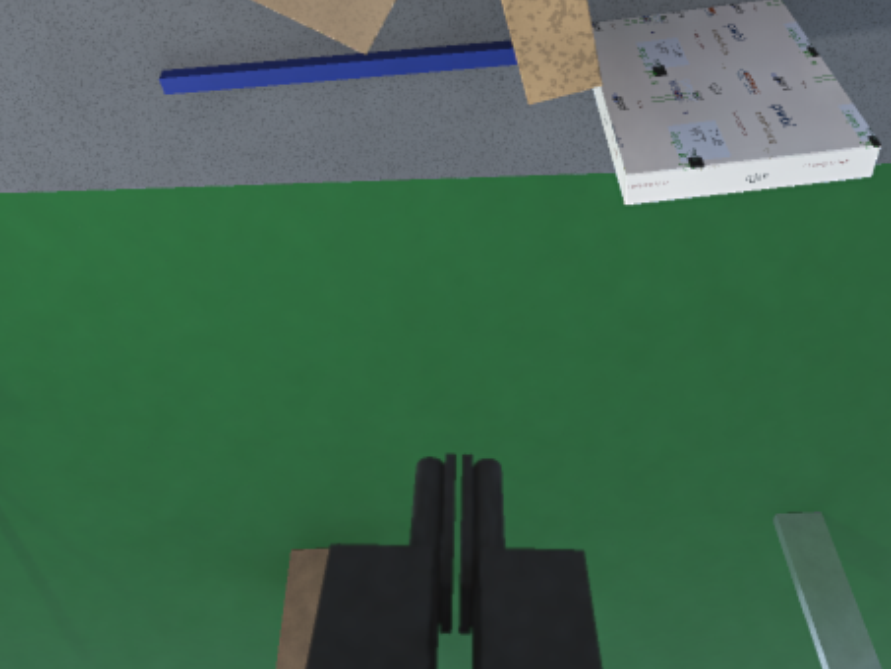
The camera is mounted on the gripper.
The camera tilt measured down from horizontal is 40 degrees.
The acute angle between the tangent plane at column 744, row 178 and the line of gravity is 90 degrees.
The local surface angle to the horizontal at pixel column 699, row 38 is 90 degrees.
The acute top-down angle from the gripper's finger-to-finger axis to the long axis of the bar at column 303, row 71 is 5 degrees.
